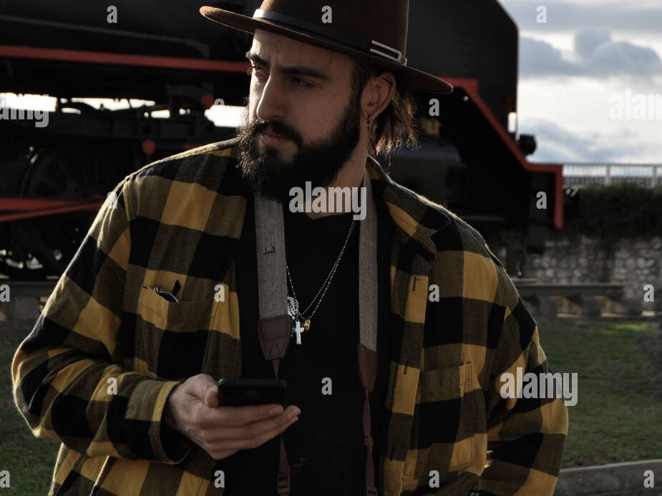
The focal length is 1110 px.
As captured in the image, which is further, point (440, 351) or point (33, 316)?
point (33, 316)

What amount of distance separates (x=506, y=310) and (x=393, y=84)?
62 cm

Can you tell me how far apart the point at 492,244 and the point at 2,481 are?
10.5 m

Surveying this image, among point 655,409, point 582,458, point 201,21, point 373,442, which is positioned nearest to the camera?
point 373,442

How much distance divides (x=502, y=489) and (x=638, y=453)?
440 centimetres

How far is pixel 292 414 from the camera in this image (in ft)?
6.78

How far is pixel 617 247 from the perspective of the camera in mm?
22081

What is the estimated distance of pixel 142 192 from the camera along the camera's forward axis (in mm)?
2287

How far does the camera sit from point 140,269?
88.8 inches

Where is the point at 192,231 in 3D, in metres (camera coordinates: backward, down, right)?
(-2.30, -0.04, -0.29)

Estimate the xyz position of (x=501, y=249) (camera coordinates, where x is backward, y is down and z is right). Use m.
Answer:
(-16.31, 0.02, 2.51)

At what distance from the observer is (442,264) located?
2.47 metres

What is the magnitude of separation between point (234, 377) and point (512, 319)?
0.74 meters

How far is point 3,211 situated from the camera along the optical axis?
10347 mm

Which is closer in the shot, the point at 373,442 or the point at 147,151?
the point at 373,442

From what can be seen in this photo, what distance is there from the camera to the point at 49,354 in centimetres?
226

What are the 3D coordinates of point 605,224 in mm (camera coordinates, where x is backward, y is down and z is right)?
(-21918, -475, 5429)

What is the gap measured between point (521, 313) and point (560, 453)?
33cm

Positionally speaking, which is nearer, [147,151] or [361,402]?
[361,402]

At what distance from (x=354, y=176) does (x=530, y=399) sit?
2.13 feet

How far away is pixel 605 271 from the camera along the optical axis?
21945mm

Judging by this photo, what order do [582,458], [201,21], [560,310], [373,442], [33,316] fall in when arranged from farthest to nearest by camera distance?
[560,310] → [201,21] → [33,316] → [582,458] → [373,442]

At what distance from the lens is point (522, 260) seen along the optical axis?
1566cm
